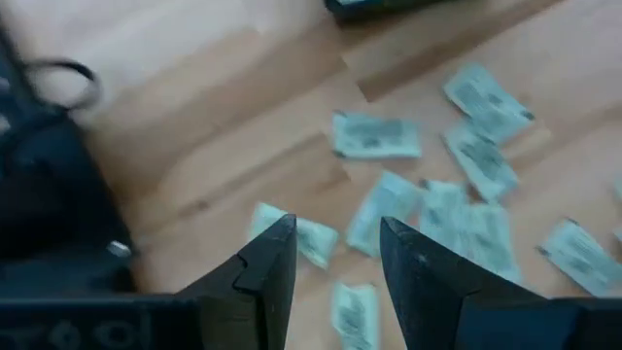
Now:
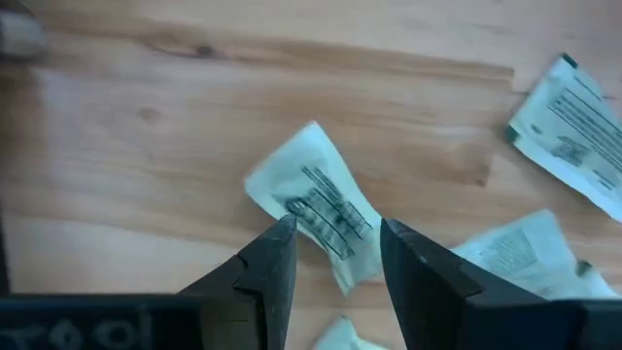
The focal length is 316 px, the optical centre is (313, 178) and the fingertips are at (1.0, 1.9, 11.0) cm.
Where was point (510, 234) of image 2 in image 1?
[377, 191]
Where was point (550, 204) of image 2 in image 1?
[384, 167]
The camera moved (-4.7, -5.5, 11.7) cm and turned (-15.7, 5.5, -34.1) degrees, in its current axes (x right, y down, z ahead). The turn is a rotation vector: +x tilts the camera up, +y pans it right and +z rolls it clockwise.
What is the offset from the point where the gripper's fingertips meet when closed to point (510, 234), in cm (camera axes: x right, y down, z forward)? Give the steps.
Match in image 1: (377, 191)
Lens distortion: small
Without the rotation = (377, 191) rotated by (15.7, -5.5, 34.1) degrees = (355, 134)
Disparity in x = 355 - 510 = -155 px
Pixels from centre = 355 - 313 = 42 px
Depth = (focal length × move right - pixels from centre × move ahead) / disparity = (316 × (-4.7) - 42 × 11.7) / (-155) = (-1485.2 - 491.4) / (-155) = -1976.6 / (-155) = 12.8 cm
Right of the camera = (x - centre x) × depth / focal length = (510 - 313) × 12.8 / 316 = 8.0 cm
Down from the camera = (y - centre y) × depth / focal length = (234 - 178) × 12.8 / 316 = 2.3 cm
From the fingertips = (right, down, depth) - fingertips = (8.0, 2.3, 12.8) - (1.0, 1.9, 11.0) = (7.0, 0.4, 1.8) cm
Would the fingertips close on that exact spot? no
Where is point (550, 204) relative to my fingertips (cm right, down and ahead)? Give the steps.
Match in image 1: (384, 167)
Lens distortion: small
Without the rotation = (384, 167) rotated by (15.7, -5.5, 34.1) degrees = (375, 118)
Disparity in x = 375 - 550 = -175 px
Pixels from centre = 375 - 313 = 62 px
Depth = (focal length × move right - pixels from centre × move ahead) / disparity = (316 × (-4.7) - 62 × 11.7) / (-175) = (-1485.2 - 725.4) / (-175) = -2210.6 / (-175) = 12.6 cm
Right of the camera ≈ 9.6 cm
Down from the camera ≈ 1.1 cm
From the fingertips = (right, down, depth) - fingertips = (9.6, 1.1, 12.6) - (1.0, 1.9, 11.0) = (8.6, -0.8, 1.6) cm
Would the fingertips close on that exact spot? no
